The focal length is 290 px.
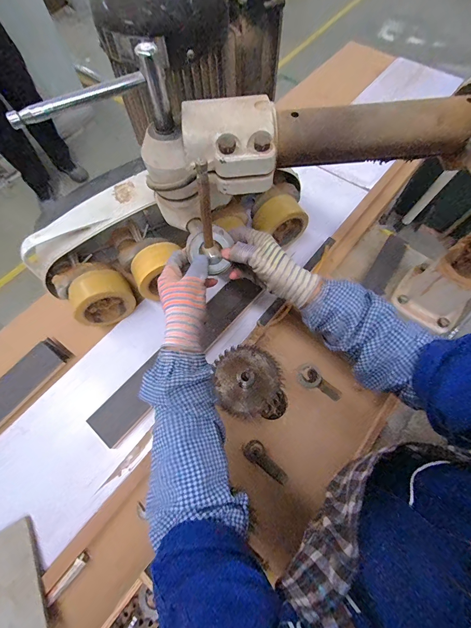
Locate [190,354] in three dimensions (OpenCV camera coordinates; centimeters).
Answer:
(-5.3, 4.8, 34.7)

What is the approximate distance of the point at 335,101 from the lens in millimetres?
1157

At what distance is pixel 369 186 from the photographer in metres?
0.790

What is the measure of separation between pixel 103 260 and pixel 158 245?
15.2 cm

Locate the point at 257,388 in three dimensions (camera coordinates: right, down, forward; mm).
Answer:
(42, 144, 568)

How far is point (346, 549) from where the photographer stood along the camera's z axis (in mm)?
246

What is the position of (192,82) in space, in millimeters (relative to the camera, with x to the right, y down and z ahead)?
(-54, -288, 366)

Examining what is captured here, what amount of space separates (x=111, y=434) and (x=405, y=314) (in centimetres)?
64.8

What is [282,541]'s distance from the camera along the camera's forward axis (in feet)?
1.574

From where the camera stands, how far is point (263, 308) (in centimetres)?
61.5

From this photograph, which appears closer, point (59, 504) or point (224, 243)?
point (224, 243)

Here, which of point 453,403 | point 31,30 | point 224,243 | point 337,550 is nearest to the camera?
point 337,550

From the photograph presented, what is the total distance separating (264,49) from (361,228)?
453mm

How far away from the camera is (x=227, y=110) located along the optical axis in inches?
12.68

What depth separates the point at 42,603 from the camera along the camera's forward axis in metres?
0.437

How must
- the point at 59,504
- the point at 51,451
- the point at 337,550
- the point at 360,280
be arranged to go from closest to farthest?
the point at 337,550
the point at 59,504
the point at 51,451
the point at 360,280

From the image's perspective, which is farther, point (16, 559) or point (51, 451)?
point (51, 451)

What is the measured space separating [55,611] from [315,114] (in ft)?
2.528

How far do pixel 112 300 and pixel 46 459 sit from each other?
12.85 inches

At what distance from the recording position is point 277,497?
0.509 meters

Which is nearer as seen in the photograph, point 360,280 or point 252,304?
point 252,304

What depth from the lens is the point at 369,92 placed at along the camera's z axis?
1.030 metres

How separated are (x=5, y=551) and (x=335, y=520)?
1.687ft
